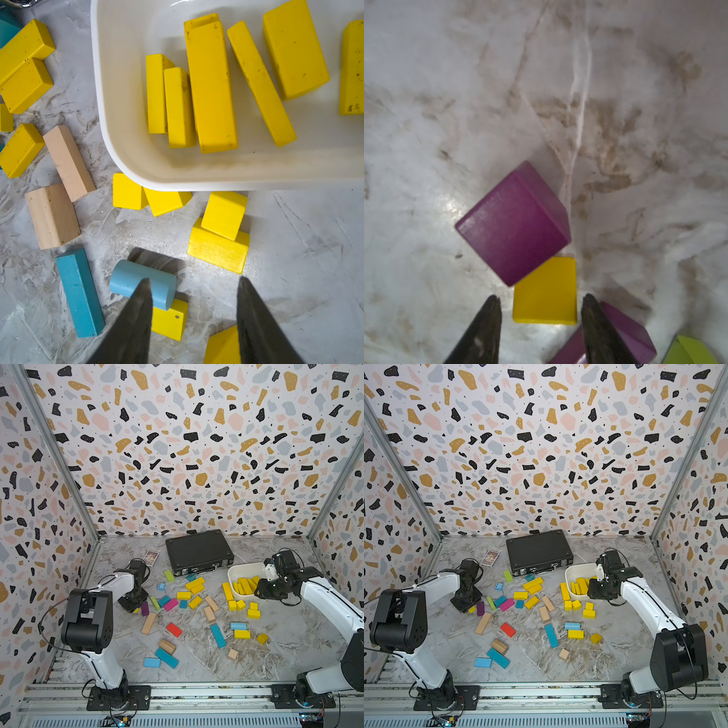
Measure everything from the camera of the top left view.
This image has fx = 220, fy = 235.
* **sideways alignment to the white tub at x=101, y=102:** 7 centimetres left
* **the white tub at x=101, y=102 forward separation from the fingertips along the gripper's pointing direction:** 10 centimetres
